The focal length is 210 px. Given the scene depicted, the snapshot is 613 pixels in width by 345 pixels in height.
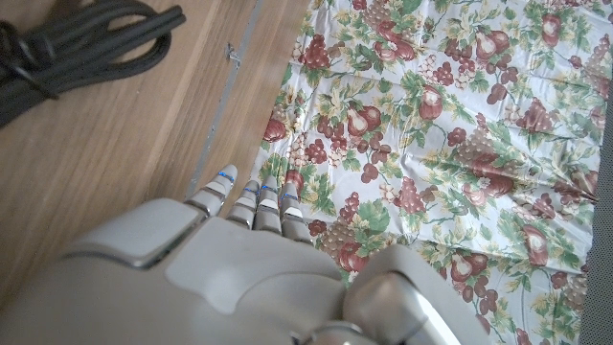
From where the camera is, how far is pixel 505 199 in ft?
1.77

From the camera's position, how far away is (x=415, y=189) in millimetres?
525

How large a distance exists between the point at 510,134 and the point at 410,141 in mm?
262

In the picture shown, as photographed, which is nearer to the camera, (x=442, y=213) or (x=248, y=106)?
(x=248, y=106)

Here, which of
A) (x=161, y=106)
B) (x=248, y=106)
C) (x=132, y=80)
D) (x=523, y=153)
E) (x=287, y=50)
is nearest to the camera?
(x=132, y=80)

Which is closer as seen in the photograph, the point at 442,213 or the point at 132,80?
the point at 132,80

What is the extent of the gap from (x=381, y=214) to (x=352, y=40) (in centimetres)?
40.4

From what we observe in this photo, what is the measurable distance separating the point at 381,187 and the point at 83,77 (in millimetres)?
519

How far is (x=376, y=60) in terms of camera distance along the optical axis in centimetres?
52.7

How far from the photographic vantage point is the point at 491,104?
55.3 centimetres

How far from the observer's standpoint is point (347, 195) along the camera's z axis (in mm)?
497

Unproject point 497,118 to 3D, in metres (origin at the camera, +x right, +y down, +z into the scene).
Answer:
(0.507, -0.142, 0.551)

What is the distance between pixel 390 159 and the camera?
54.0cm

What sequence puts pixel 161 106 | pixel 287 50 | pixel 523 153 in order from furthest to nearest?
pixel 523 153, pixel 287 50, pixel 161 106

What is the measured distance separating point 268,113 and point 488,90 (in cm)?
57.2

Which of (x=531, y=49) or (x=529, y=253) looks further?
(x=531, y=49)

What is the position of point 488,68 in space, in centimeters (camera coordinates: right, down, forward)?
(49.0, -26.5, 55.8)

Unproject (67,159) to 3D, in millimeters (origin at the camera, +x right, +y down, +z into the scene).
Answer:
(-121, -9, 110)

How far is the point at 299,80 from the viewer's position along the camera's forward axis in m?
0.54

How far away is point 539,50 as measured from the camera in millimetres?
558

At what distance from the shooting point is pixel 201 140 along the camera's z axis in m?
0.23

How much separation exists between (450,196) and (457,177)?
0.183ft

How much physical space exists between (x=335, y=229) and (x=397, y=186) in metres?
0.19
